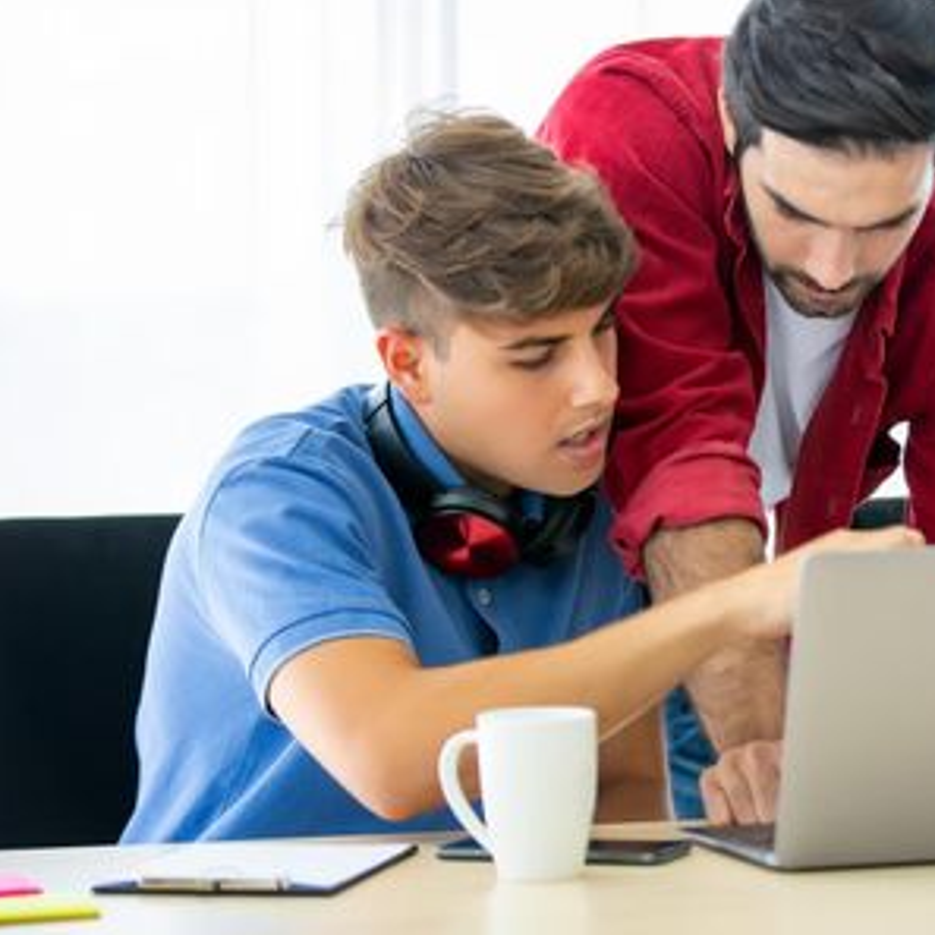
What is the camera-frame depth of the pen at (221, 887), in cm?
139.2
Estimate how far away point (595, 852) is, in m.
1.492
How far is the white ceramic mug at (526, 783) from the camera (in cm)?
139.5
